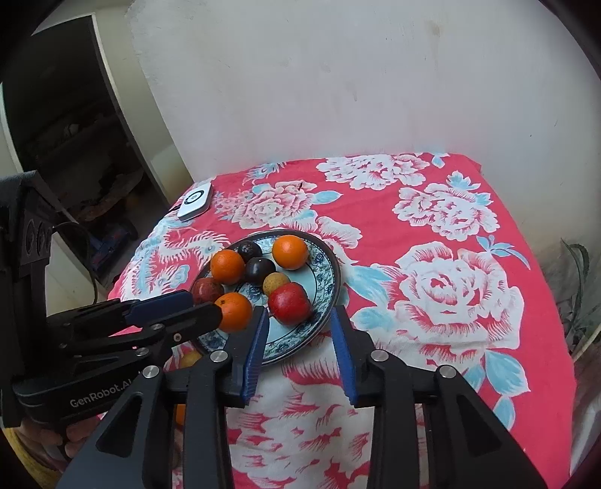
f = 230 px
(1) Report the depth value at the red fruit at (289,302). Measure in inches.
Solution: I'd say 6.1 inches.
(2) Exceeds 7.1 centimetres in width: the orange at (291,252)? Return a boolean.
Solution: False
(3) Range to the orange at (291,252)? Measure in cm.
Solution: I'd estimate 19.8 centimetres.
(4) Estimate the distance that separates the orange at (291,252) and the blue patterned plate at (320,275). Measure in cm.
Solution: Just about 3.2 centimetres.
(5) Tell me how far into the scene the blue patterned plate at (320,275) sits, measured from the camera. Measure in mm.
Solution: Its depth is about 198 millimetres.
